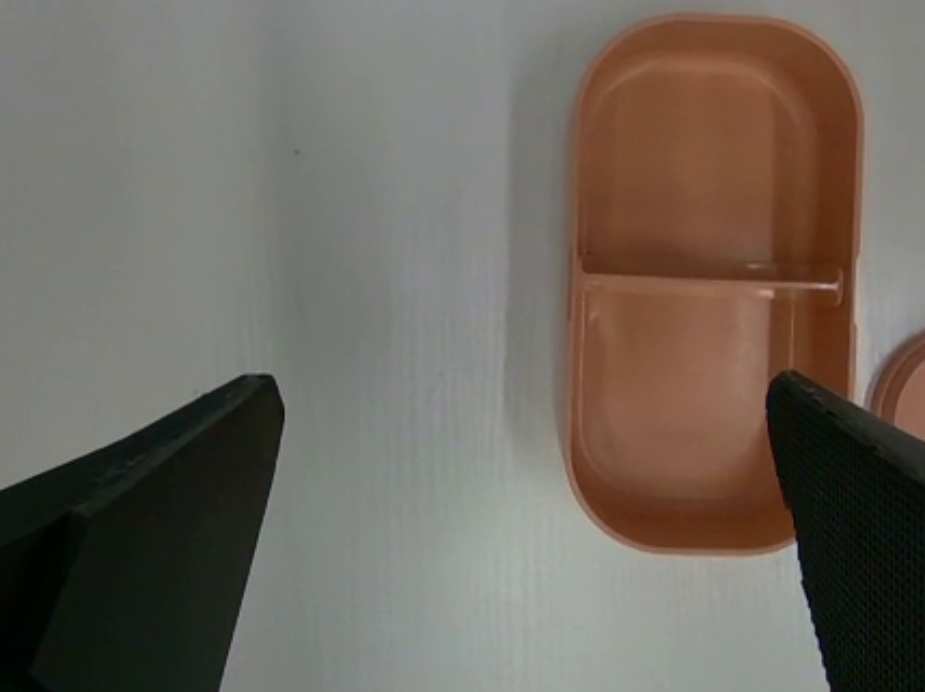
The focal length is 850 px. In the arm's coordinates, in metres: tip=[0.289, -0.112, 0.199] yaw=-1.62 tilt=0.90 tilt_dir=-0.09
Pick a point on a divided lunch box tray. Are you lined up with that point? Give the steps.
Divided lunch box tray: at (719, 123)
Going straight down, the gripper lands at: (502, 346)
Offset right in the picture ≈ 0.086 m
Offset up in the picture ≈ 0.086 m
Picture right, in the arm's axes = (cos(yaw), sin(yaw)) = (cos(-1.62), sin(-1.62)) = (-0.049, -0.999)
Picture up, in the arm's axes = (-sin(yaw), cos(yaw)) = (0.999, -0.049)
Move = offset right * picture right + offset up * picture up = 0.086 * (-0.049, -0.999) + 0.086 * (0.999, -0.049) = (0.082, -0.090) m
New position = tip + move = (0.289, -0.112) + (0.082, -0.090) = (0.371, -0.202) m
Length of the move = sqrt(0.082^2 + (-0.090)^2) = 0.122 m
Lined up (within 0.02 m)? 0.122 >= 0.02, so no
